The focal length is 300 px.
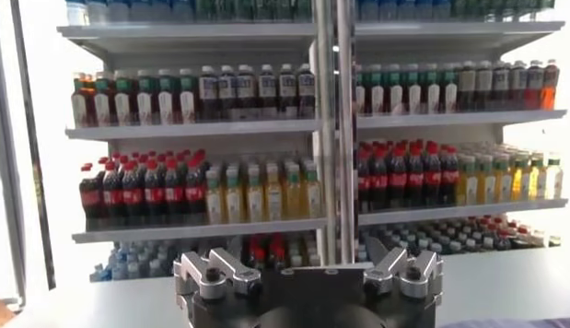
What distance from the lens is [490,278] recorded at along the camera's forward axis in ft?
1.714

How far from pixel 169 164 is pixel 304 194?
0.499 metres

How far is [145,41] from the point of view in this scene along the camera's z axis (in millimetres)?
1132

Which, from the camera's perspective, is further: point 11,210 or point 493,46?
point 11,210

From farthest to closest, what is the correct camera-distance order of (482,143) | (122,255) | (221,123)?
(482,143)
(122,255)
(221,123)

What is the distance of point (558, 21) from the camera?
116.8 centimetres

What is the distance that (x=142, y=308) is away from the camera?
1.573ft

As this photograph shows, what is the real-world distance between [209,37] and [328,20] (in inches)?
17.39

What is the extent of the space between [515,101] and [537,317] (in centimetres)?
107.2

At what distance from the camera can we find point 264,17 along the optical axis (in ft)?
3.705

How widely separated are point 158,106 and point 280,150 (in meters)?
0.561

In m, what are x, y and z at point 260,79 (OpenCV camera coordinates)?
(-0.089, -0.302, 1.090)

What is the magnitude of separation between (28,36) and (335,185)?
5.594 ft

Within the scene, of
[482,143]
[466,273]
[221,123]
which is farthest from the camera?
[482,143]

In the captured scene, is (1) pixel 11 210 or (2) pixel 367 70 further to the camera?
(1) pixel 11 210

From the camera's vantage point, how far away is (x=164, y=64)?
4.502 feet

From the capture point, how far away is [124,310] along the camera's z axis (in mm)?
473

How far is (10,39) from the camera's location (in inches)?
62.66

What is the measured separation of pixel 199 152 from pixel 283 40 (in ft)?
1.836

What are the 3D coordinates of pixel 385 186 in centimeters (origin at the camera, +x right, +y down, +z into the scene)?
(38.1, 8.6, 114.5)

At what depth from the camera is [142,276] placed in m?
1.096

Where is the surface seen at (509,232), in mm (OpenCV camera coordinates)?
(916, 279, 1211)

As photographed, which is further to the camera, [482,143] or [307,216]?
[482,143]
